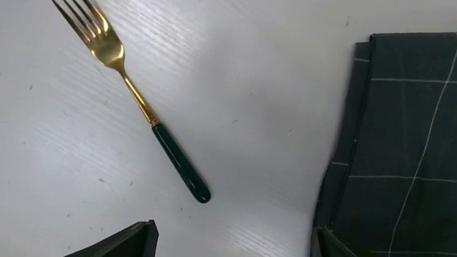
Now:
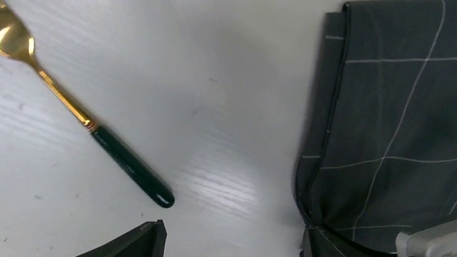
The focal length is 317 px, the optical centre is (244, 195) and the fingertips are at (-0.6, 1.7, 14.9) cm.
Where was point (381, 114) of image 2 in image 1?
[407, 129]
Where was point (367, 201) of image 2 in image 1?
[399, 219]
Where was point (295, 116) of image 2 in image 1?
[329, 126]
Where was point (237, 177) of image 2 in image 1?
[271, 182]
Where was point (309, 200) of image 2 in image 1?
[335, 211]
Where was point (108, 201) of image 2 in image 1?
[154, 191]
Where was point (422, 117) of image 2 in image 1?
[449, 136]
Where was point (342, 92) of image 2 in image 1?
[368, 106]
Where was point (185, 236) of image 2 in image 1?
[216, 237]
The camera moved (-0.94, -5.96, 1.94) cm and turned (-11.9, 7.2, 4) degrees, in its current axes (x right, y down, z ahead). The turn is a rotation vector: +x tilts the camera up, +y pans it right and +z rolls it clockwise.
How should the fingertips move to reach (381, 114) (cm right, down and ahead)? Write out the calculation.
Match in image 1: (407, 129)
Lens distortion: small
Without the rotation = (407, 129) rotated by (11.9, -7.2, -4) degrees = (361, 52)
Disparity in y = 52 - 114 = -62 px
Pixels from centre = 52 - 195 = -143 px
Depth = (focal length × move down - pixels from centre × move ahead) / disparity = (317 × (-5.96) - (-143) × 1.94) / (-62) = (-1889.32 - (-277.42)) / (-62) = -1611.9 / (-62) = 26.0 cm
Right of the camera ≈ 11.3 cm
Down from the camera ≈ -6.8 cm
Offset = (right, down, depth) - fingertips = (11.3, -6.8, 26.0) - (-0.6, 1.7, 14.9) = (11.9, -8.5, 11.1) cm
Between the fingers? no
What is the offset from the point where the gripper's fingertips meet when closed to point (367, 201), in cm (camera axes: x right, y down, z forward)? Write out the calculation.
Match in image 1: (399, 219)
Lens distortion: small
Without the rotation = (399, 219) rotated by (11.9, -7.2, -4) degrees = (352, 144)
Disparity in y = 144 - 201 = -57 px
Pixels from centre = 144 - 195 = -51 px
Depth = (focal length × move down - pixels from centre × move ahead) / disparity = (317 × (-5.96) - (-51) × 1.94) / (-57) = (-1889.32 - (-98.94)) / (-57) = -1790.38 / (-57) = 31.4 cm
Right of the camera = (x - centre x) × depth / focal length = (367 - 244) × 31.4 / 317 = 12.2 cm
Down from the camera = (y - centre y) × depth / focal length = (201 - 195) × 31.4 / 317 = 0.6 cm
Offset = (right, down, depth) - fingertips = (12.2, 0.6, 31.4) - (-0.6, 1.7, 14.9) = (12.8, -1.1, 16.5) cm
Between the fingers? no
